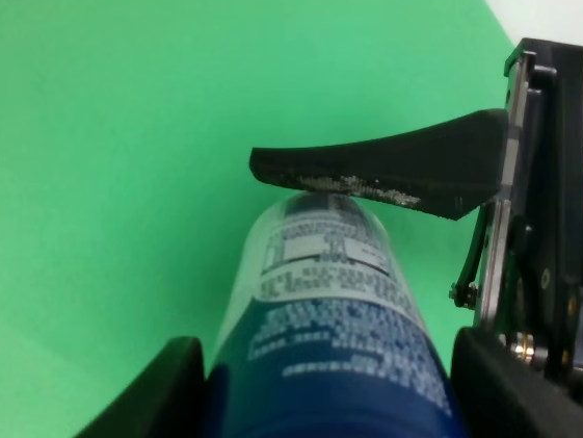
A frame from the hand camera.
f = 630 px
3D dist the point at 123,208 to the point at 27,372: 10 cm
distance camera to the point at 27,372: 33 cm
the point at 448,77 depth from viewpoint: 51 cm
dist the point at 2,18 to the point at 34,98: 5 cm
the point at 2,18 depth (from camera): 34 cm
which nearer the point at 163,41 or the point at 24,277: the point at 24,277
